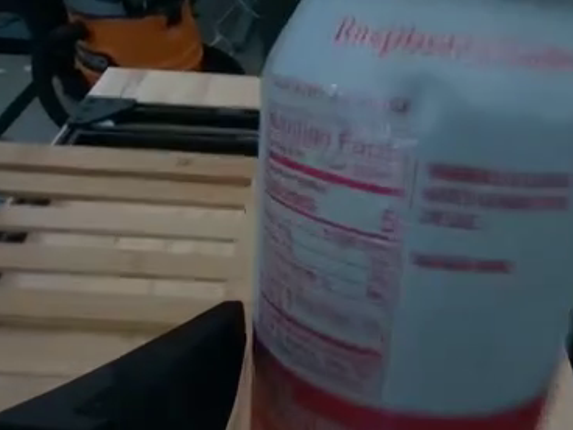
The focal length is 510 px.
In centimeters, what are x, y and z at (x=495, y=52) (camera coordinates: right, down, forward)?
(3.0, -2.3, 6.9)

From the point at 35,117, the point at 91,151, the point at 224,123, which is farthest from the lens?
the point at 35,117

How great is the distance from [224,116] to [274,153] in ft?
1.875

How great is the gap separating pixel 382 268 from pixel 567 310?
0.035 meters

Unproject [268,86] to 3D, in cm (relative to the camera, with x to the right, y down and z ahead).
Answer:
(-0.3, -2.1, 8.6)

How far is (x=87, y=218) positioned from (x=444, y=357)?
0.803 ft

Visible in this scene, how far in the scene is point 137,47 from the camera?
6.625 ft

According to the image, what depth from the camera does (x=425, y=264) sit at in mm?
74

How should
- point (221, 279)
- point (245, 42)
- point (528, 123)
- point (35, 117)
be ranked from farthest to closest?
point (245, 42) > point (35, 117) > point (221, 279) > point (528, 123)

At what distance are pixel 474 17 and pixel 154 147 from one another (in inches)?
22.22

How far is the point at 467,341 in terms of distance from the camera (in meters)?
0.076

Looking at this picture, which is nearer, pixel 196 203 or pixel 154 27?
pixel 196 203

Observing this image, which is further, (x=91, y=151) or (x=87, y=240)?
(x=91, y=151)

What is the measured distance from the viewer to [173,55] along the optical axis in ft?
6.880

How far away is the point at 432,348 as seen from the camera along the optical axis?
0.077 m

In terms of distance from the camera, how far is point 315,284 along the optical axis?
0.083 m

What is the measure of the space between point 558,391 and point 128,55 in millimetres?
1982

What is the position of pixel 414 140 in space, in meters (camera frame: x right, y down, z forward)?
(0.018, -0.010, 0.069)

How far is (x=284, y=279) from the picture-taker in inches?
3.45

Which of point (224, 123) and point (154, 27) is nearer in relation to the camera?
point (224, 123)

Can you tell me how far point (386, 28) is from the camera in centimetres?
7.4

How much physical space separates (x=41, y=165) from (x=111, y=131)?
30.4 cm

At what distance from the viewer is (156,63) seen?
81.61 inches
